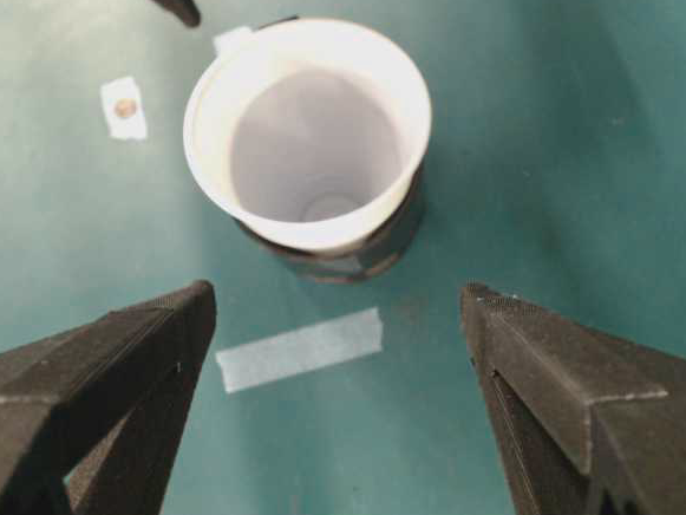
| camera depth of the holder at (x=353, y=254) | 26.4 cm |
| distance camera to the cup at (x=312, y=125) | 29.1 cm |
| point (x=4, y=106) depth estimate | 35.9 cm |
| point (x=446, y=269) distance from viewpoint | 31.5 cm |
